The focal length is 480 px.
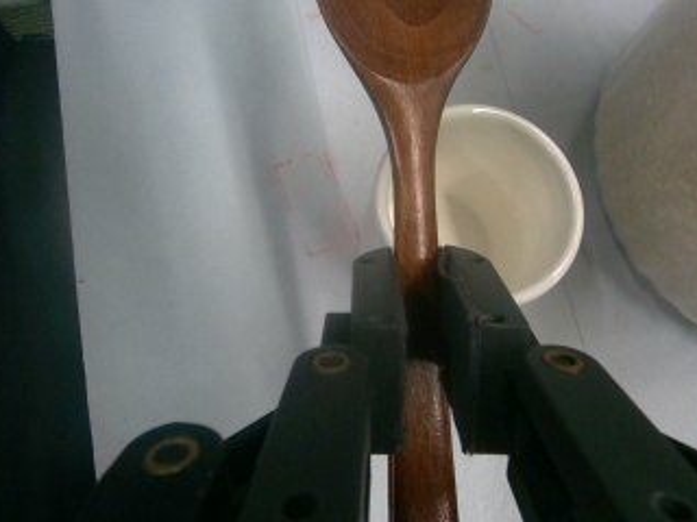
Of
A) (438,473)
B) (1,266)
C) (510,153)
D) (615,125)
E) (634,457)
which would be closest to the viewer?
(634,457)

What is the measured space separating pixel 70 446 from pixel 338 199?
147 mm

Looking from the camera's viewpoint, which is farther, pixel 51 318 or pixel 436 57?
pixel 51 318

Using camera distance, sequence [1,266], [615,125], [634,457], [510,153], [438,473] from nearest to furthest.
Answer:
[634,457] → [438,473] → [510,153] → [615,125] → [1,266]

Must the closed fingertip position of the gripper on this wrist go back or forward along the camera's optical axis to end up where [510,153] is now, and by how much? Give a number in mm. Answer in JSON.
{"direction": "forward", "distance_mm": 42}

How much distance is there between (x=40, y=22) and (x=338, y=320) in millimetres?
237

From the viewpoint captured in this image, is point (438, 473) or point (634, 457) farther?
point (438, 473)

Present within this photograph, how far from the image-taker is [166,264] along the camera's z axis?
19.7 centimetres

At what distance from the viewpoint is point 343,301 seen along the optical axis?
19.8cm

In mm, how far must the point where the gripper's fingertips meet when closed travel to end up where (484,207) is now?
90

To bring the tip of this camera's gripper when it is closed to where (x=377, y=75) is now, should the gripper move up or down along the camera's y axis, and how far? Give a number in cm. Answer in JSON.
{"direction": "up", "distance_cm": 4.2}

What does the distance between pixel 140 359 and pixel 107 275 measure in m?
0.037

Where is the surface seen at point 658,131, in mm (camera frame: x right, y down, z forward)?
(107, -45, 156)

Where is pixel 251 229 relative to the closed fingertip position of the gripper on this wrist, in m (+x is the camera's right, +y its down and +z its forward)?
(-0.056, -0.020, 0.090)

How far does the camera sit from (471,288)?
0.080 metres

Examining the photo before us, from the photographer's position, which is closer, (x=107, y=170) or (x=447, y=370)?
(x=447, y=370)

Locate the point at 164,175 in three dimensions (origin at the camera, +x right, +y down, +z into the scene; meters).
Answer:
(-0.077, -0.036, 0.204)

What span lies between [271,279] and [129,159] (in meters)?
0.079

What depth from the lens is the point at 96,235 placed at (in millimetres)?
197

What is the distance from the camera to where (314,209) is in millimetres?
205

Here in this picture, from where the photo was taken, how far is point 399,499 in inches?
3.29

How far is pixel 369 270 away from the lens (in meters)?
0.089

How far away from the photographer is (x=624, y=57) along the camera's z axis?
19.3 centimetres

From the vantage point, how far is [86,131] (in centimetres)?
20.5

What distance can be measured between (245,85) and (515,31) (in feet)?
0.446

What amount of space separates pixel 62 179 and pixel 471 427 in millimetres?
199

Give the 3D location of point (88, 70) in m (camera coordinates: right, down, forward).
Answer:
(-0.112, -0.083, 0.211)
